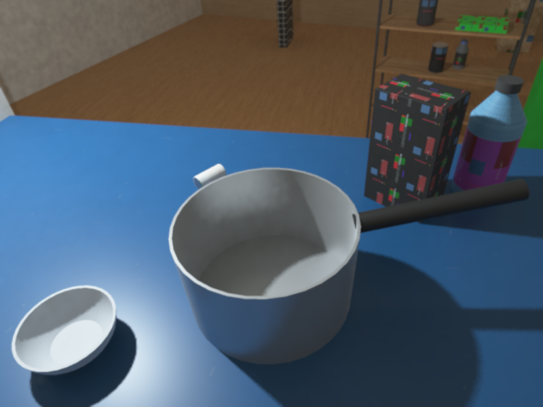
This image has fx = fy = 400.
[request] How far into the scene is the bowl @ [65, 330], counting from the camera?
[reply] 0.465 meters
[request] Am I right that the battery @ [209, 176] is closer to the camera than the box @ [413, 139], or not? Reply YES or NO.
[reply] NO
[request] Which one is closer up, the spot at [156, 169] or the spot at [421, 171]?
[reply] the spot at [421, 171]
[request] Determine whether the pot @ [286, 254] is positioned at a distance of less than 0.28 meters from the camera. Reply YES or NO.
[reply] NO
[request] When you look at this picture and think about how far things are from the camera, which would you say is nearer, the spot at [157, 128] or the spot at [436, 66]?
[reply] the spot at [157, 128]
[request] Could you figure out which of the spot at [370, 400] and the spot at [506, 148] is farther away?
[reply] the spot at [506, 148]
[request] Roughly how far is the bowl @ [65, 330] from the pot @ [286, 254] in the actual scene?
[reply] 0.281 meters
